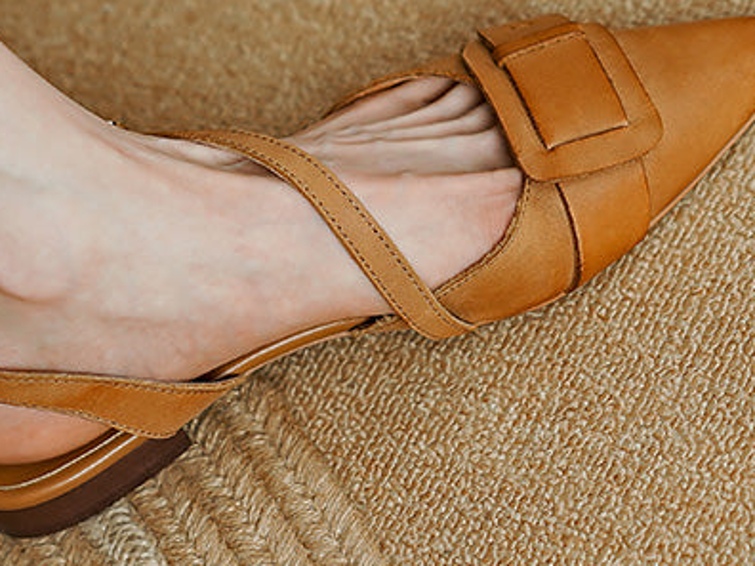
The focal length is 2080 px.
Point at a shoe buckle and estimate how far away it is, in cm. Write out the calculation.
Position in the image: (565, 96)
Endpoints: (479, 37), (645, 153)
Span in the image = sqrt((645 - 479)^2 + (153 - 37)^2) = 203 px
Physical span ≈ 5.6 cm
Depth = focal length * physical span / span in the image = 2080 * 5.6 / 203 = 57.4 cm
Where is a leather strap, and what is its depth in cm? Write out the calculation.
Position in the image: (344, 227)
Endpoints: (176, 132), (458, 334)
Span in the image = sqrt((458 - 176)^2 + (334 - 132)^2) = 347 px
Physical span ≈ 9.4 cm
Depth = focal length * physical span / span in the image = 2080 * 9.4 / 347 = 56.3 cm
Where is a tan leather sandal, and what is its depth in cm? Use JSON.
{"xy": [553, 244], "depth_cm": 56.8}
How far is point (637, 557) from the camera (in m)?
0.552
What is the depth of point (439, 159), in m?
0.592
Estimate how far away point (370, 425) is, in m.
0.584
